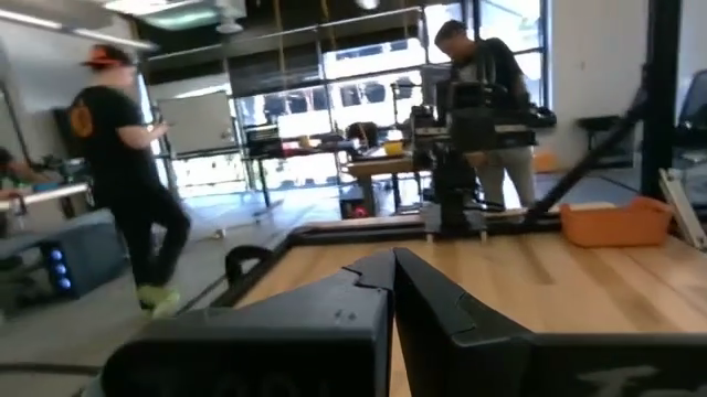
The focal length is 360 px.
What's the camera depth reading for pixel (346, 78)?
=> 14.2 feet
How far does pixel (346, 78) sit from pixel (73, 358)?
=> 12.0 feet
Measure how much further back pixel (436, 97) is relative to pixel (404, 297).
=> 1.9 feet
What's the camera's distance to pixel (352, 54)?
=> 14.0 feet
